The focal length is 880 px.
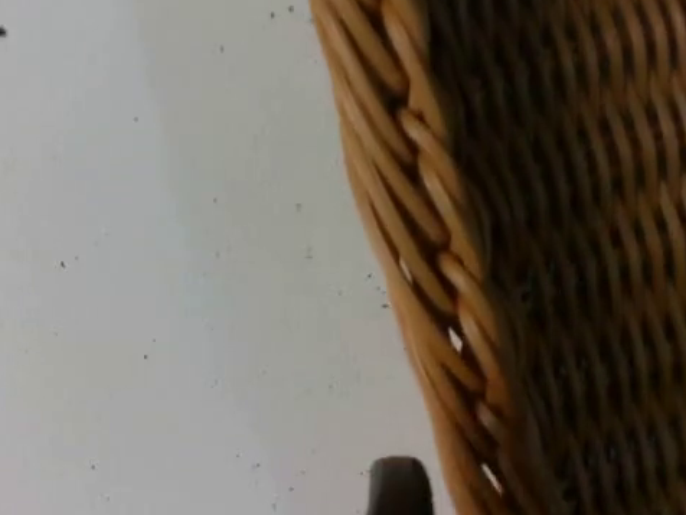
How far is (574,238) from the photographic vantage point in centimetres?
19.5

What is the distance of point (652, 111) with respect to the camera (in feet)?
0.642

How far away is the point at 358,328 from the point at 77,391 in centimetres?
6.4

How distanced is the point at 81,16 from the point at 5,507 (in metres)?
0.107

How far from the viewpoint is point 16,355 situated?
0.190 m

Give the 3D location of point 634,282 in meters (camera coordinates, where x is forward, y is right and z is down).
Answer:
(0.199, 0.065, 0.005)

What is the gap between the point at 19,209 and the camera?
0.187 m

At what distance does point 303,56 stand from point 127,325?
0.232 ft

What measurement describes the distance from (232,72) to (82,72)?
0.032 m

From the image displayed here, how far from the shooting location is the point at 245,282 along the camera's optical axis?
0.197m

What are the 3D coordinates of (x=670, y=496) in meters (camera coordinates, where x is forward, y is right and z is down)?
(0.207, 0.075, 0.055)

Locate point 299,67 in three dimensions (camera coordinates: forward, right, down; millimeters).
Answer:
(195, -10, -42)

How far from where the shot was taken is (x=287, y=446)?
0.202 metres

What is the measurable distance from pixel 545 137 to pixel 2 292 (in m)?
0.121

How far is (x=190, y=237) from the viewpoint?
19.4 centimetres

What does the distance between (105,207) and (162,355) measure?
35 millimetres

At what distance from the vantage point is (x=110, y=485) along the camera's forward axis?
0.642 feet

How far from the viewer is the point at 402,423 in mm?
206
